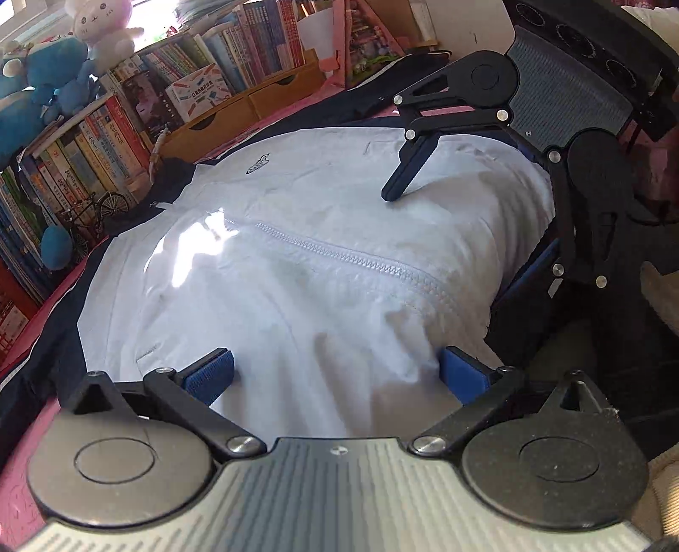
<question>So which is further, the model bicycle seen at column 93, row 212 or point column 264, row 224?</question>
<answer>The model bicycle seen at column 93, row 212 is the more distant one.</answer>
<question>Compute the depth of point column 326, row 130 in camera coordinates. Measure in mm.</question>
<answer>The depth is 361 millimeters.</answer>
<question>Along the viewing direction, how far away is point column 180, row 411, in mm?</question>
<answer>Maybe 69 millimeters.</answer>
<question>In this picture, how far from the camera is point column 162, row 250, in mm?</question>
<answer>Close to 273 millimeters.</answer>
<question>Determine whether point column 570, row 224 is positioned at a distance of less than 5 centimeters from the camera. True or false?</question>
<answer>False.</answer>
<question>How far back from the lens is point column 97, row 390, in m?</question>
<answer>Roughly 0.070 meters from the viewpoint.</answer>
